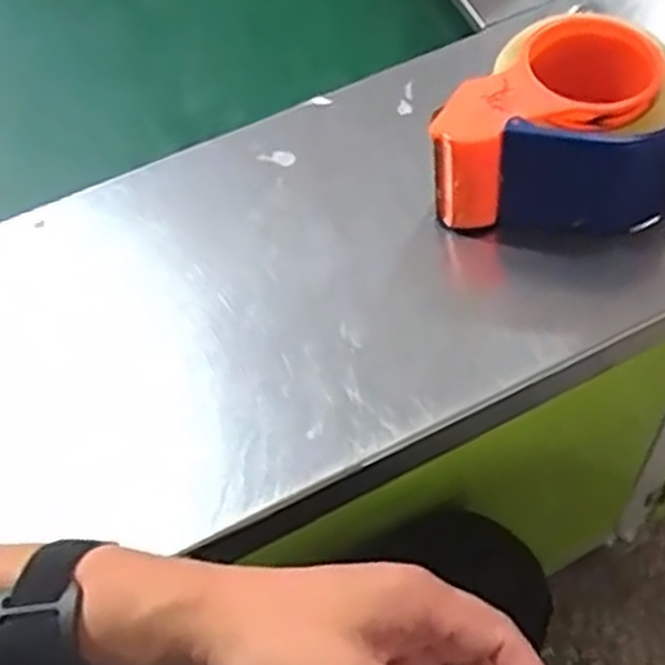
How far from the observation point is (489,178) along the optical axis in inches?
18.13

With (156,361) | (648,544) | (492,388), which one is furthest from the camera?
(648,544)

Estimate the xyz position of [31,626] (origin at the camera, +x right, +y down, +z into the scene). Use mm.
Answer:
(-113, 112, 366)

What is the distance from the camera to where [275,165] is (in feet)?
1.767

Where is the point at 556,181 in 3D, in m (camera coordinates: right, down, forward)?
(0.122, -0.083, 0.461)

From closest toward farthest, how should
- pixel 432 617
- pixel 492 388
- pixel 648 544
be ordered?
pixel 432 617, pixel 492 388, pixel 648 544

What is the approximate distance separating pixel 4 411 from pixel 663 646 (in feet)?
2.702

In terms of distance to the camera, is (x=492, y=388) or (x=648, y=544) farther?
(x=648, y=544)

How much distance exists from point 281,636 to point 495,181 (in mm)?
250

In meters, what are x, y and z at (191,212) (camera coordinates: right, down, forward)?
(-0.083, -0.072, 0.532)

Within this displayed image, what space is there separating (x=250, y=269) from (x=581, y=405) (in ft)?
0.963

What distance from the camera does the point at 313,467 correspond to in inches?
17.49

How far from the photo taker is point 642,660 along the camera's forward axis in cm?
101.7

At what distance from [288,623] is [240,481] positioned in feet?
0.317

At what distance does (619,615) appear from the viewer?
104.6 cm

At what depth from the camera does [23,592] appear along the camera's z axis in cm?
37.3

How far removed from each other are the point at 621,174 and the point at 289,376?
208 mm

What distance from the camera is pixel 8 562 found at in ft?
1.266

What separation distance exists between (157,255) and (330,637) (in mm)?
256

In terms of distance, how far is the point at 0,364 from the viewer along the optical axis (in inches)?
20.50

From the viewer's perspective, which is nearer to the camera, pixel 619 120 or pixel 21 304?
pixel 619 120

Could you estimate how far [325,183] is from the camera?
1.741 feet

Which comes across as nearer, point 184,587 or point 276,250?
point 184,587
